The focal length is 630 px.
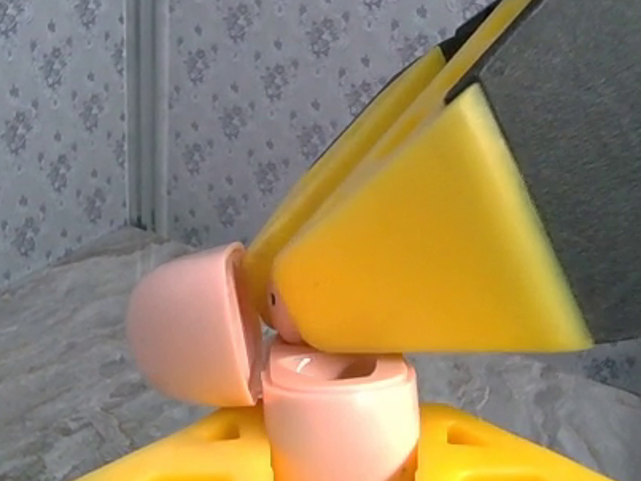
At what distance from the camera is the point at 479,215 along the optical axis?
73mm

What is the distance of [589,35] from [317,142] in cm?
72.4

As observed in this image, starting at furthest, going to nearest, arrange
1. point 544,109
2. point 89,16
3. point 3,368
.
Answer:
point 89,16 → point 3,368 → point 544,109

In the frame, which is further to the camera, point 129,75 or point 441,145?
point 129,75

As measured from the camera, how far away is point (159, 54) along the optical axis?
2.716ft

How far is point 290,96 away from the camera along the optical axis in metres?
0.782

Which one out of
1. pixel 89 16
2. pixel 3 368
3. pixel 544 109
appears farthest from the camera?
pixel 89 16

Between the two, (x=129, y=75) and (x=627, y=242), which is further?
(x=129, y=75)

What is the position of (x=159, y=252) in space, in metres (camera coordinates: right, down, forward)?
(-0.211, 0.015, 0.826)

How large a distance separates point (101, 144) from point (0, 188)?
0.158 metres

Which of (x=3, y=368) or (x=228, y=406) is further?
(x=3, y=368)

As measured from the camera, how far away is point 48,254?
2.608 ft

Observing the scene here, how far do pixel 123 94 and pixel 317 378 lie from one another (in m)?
0.828

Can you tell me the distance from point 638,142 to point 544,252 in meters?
0.019

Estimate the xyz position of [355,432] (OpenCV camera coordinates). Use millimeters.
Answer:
(4, 22, 74)

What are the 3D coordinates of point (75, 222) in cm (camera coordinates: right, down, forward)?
(-32.2, -2.5, 82.5)

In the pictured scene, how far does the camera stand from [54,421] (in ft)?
1.777

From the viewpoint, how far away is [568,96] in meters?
0.073

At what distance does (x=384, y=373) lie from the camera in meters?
0.079

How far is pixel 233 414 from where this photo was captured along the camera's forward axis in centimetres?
8.3

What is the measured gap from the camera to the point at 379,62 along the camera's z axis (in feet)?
2.358

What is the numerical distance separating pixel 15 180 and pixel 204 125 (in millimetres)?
251

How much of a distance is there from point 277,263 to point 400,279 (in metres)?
0.018
